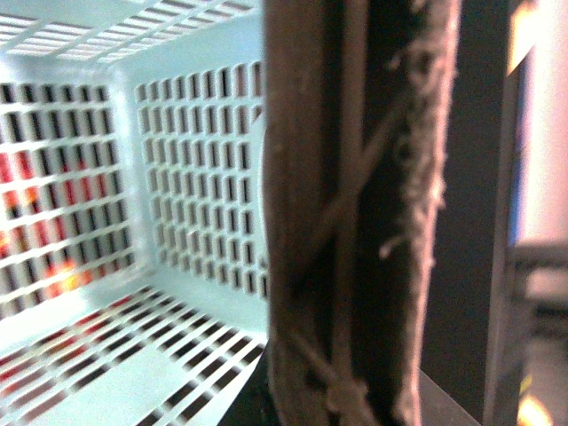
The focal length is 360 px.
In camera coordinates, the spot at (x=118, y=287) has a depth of 0.325m.
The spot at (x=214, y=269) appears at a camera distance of 0.312m.
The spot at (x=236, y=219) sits 0.290m from the camera.
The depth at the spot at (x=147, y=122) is 0.302m.
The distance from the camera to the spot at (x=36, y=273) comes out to 0.274m.
